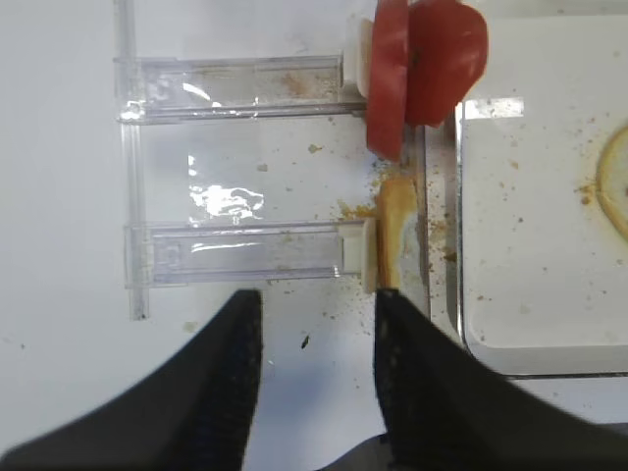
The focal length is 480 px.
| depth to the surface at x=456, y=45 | 9 inches |
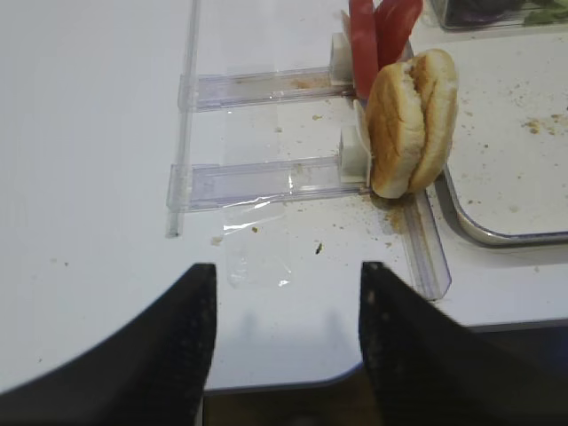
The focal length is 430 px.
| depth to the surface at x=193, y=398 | 4 inches |
